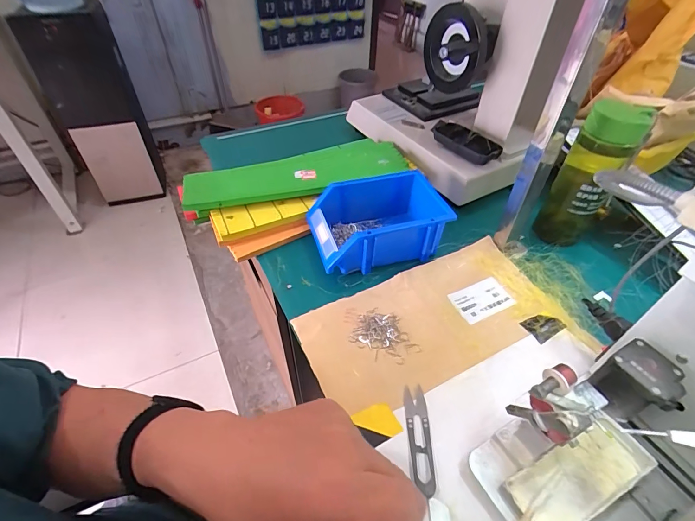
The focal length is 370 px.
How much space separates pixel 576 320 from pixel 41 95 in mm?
2244

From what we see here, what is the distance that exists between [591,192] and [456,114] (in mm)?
329

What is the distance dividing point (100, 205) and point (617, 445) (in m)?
2.358

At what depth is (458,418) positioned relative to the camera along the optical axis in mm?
374

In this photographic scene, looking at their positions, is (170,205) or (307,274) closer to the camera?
(307,274)

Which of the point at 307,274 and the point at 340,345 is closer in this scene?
the point at 340,345

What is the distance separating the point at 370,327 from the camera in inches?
17.65

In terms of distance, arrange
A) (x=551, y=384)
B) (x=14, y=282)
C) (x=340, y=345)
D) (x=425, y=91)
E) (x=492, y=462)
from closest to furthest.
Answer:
1. (x=551, y=384)
2. (x=492, y=462)
3. (x=340, y=345)
4. (x=425, y=91)
5. (x=14, y=282)

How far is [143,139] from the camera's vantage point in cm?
179.3

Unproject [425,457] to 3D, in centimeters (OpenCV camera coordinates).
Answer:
(7.4, 18.7, 34.8)

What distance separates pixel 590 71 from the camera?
1.230ft

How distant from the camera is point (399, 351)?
429 mm

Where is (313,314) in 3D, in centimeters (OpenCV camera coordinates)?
(-4.2, 6.7, 46.3)

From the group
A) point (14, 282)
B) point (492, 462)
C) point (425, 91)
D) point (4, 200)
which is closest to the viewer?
point (492, 462)

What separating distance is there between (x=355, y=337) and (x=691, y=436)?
0.297m

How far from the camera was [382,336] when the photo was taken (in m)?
0.440

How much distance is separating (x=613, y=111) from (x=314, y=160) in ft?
1.420

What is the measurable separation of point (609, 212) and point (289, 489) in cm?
65.4

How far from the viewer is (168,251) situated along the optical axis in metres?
1.835

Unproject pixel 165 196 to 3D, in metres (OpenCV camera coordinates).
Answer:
(-1.026, -0.362, 2.071)

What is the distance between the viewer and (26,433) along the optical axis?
273mm

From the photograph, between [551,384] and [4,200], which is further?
[4,200]

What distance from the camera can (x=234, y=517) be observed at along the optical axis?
0.676ft
